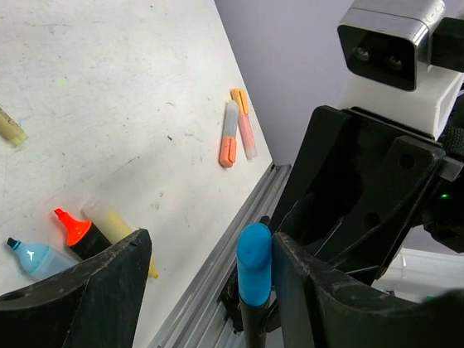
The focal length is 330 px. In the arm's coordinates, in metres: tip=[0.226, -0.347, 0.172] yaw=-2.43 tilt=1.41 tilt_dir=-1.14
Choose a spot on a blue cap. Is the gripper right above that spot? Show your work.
Blue cap: at (254, 244)
Where the gripper would land: (31, 265)
Offset right in the image ≈ 0.008 m
Offset up in the image ≈ -0.004 m
Image right, in the arm's axes = (cos(yaw), sin(yaw)) = (cos(-2.43), sin(-2.43)) = (-0.757, -0.653)
Image up, in the arm's axes = (-sin(yaw), cos(yaw)) = (0.653, -0.757)
Move = offset right × image right + offset up × image up = 0.008 × (-0.757, -0.653) + (-0.004) × (0.653, -0.757) = (-0.009, -0.002) m
Target = tip + move = (0.226, -0.347) + (-0.009, -0.002) = (0.217, -0.349) m
Length of the move = √((-0.009)² + (-0.002)²) = 0.009 m
Lined up (within 0.02 m)? 0.009 < 0.02, so yes
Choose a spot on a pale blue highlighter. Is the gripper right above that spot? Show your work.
Pale blue highlighter: at (41, 261)
Where the gripper would land: (31, 265)
Offset right in the image ≈ 0.005 m
Offset up in the image ≈ 0.003 m
Image right, in the arm's axes = (cos(yaw), sin(yaw)) = (cos(-2.43), sin(-2.43)) = (-0.757, -0.653)
Image up, in the arm's axes = (-sin(yaw), cos(yaw)) = (0.653, -0.757)
Move = offset right × image right + offset up × image up = 0.005 × (-0.757, -0.653) + 0.003 × (0.653, -0.757) = (-0.002, -0.006) m
Target = tip + move = (0.226, -0.347) + (-0.002, -0.006) = (0.224, -0.353) m
Length of the move = √((-0.002)² + (-0.006)²) = 0.006 m
Lined up (within 0.02 m)? 0.006 < 0.02, so yes
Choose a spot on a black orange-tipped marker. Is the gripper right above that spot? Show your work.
Black orange-tipped marker: at (87, 242)
Where the gripper would land: (31, 265)
Offset right in the image ≈ 0.037 m
Offset up in the image ≈ 0.023 m
Image right, in the arm's axes = (cos(yaw), sin(yaw)) = (cos(-2.43), sin(-2.43)) = (-0.757, -0.653)
Image up, in the arm's axes = (-sin(yaw), cos(yaw)) = (0.653, -0.757)
Move = offset right × image right + offset up × image up = 0.037 × (-0.757, -0.653) + 0.023 × (0.653, -0.757) = (-0.013, -0.042) m
Target = tip + move = (0.226, -0.347) + (-0.013, -0.042) = (0.213, -0.389) m
Length of the move = √((-0.013)² + (-0.042)²) = 0.044 m
Lined up (within 0.02 m)? 0.044 ≥ 0.02, so no
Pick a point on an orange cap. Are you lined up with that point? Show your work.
Orange cap: at (77, 228)
Where the gripper would land: (31, 265)
Offset right in the image ≈ 0.029 m
Offset up in the image ≈ 0.033 m
Image right, in the arm's axes = (cos(yaw), sin(yaw)) = (cos(-2.43), sin(-2.43)) = (-0.757, -0.653)
Image up, in the arm's axes = (-sin(yaw), cos(yaw)) = (0.653, -0.757)
Move = offset right × image right + offset up × image up = 0.029 × (-0.757, -0.653) + 0.033 × (0.653, -0.757) = (0.000, -0.044) m
Target = tip + move = (0.226, -0.347) + (0.000, -0.044) = (0.226, -0.391) m
Length of the move = √(0.000² + (-0.044)²) = 0.044 m
Lined up (within 0.02 m)? 0.044 ≥ 0.02, so no
